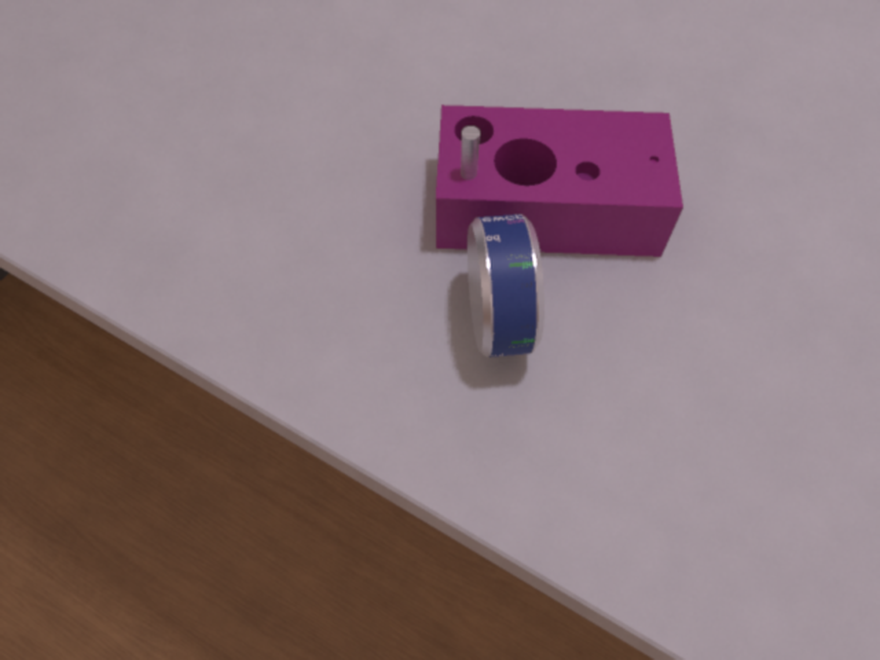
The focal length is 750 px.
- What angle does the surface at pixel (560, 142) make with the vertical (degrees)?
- 90 deg
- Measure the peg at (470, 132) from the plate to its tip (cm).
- 3.6 centimeters
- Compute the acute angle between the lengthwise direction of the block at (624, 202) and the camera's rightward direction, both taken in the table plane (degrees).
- 3 deg
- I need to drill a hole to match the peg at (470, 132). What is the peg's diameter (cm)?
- 1.1 centimeters
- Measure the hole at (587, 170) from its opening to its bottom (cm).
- 1.1 centimeters
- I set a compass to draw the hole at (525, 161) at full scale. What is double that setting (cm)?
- 4.1 centimeters
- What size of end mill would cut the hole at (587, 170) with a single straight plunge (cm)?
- 1.6 centimeters
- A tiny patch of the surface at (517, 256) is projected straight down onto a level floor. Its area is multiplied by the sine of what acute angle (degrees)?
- 80 deg
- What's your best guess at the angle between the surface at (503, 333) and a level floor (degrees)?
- 72 deg
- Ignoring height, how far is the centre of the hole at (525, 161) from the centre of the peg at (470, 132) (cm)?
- 3.9 centimeters
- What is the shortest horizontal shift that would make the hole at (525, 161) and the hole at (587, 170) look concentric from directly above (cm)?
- 4.1 centimeters
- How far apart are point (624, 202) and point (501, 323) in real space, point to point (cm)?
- 12.5 centimeters
